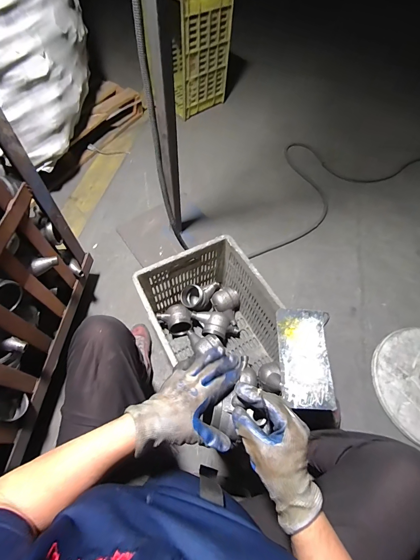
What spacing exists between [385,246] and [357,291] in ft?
1.098

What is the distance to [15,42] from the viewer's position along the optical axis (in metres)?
0.868

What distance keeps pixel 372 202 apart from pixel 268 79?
3.711 ft

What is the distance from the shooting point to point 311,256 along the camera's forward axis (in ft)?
3.798

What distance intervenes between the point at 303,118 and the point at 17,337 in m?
1.805

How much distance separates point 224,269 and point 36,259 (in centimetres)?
55.9

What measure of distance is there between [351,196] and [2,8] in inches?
58.75

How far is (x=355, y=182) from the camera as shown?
146.7 centimetres

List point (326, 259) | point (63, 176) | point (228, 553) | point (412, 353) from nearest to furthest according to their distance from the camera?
1. point (228, 553)
2. point (412, 353)
3. point (326, 259)
4. point (63, 176)

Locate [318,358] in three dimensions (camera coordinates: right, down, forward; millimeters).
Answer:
(263, 189, 681)

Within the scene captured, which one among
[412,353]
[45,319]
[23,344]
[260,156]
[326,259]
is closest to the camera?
[23,344]

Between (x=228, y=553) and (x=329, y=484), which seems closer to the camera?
(x=228, y=553)

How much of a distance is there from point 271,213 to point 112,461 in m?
1.144

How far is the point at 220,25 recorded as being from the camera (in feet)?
4.342

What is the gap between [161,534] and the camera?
26.3 cm

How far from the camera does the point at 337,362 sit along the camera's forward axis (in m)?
0.976

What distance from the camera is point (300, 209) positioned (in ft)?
4.260

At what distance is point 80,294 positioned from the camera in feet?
3.029

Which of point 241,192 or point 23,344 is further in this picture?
point 241,192

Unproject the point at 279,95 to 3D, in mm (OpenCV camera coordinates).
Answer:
(446, -1179, 1804)

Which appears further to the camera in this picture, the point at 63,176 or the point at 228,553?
the point at 63,176

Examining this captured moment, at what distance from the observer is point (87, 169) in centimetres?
135.9

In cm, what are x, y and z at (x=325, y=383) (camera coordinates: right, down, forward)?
(26.6, 23.8, 64.9)
